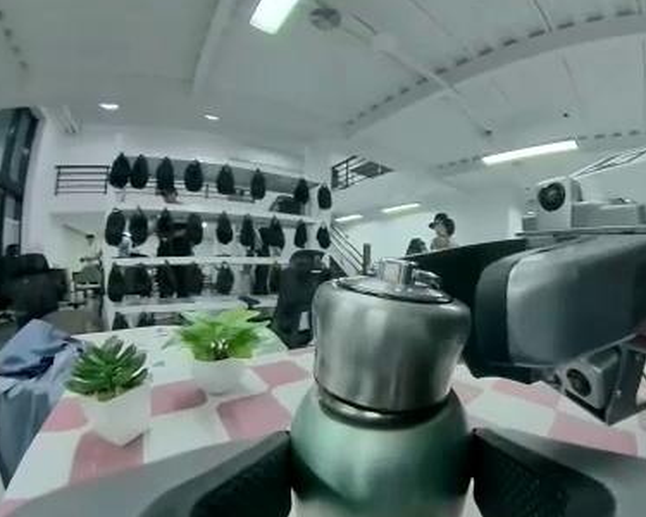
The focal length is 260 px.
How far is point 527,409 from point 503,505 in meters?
0.209

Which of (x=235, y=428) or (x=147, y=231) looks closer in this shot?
(x=235, y=428)

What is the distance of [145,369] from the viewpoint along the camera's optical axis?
0.208m

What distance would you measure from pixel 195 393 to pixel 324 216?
102.90 inches

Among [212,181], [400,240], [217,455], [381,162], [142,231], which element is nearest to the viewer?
[217,455]

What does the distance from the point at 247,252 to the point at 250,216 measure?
0.359 metres

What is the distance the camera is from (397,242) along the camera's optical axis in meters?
5.743

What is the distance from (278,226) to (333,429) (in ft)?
8.314

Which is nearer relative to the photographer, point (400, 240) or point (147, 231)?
point (147, 231)

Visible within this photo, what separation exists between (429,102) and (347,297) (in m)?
3.364

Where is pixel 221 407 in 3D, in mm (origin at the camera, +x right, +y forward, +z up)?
(-114, 246, -152)

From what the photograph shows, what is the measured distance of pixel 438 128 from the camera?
315.3 cm

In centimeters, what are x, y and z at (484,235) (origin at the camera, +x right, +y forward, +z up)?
(306.0, 442.1, 55.1)

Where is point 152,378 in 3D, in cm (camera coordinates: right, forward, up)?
(-24.2, 31.4, -15.2)

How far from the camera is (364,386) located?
0.069 metres

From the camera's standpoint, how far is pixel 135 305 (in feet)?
6.206

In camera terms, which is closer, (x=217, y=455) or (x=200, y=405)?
(x=217, y=455)

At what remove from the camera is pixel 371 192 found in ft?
18.993

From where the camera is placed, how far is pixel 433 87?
89.75 inches

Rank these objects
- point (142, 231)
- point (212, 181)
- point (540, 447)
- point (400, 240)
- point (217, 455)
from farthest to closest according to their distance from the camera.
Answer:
point (400, 240), point (212, 181), point (142, 231), point (217, 455), point (540, 447)

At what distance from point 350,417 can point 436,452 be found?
0.103 feet

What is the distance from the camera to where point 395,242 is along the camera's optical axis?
5.780m

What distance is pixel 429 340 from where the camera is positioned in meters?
0.066
